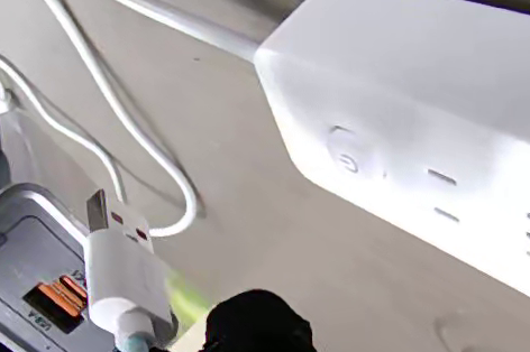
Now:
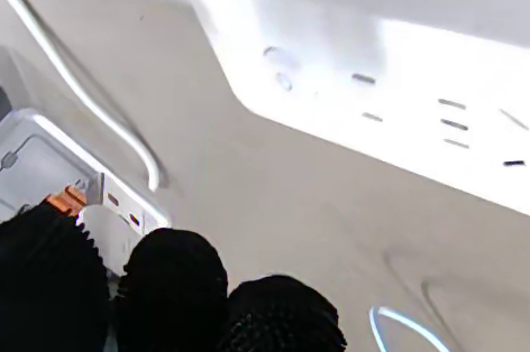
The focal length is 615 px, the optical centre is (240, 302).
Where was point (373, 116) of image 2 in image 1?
[447, 213]
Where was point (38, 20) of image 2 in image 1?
[89, 44]
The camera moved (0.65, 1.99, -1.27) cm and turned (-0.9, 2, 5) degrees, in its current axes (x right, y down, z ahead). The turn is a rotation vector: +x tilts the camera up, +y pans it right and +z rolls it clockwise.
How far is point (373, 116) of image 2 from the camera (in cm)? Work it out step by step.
Same point in image 1: (447, 213)
Lens distortion: small
Corrected for the turn = (447, 213) rotated by (0.9, -2, -5) degrees = (415, 187)
Shift in y = 187 - 116 = 71 px
Pixels from centre = 187 - 302 = -115 px
Depth = (focal length · move down - pixels from centre · move ahead) / shift = (615 · 1.99 - (-115) · (-1.27)) / 71 = (1223.85 - 146.05) / 71 = 1077.8 / 71 = 15.2 cm
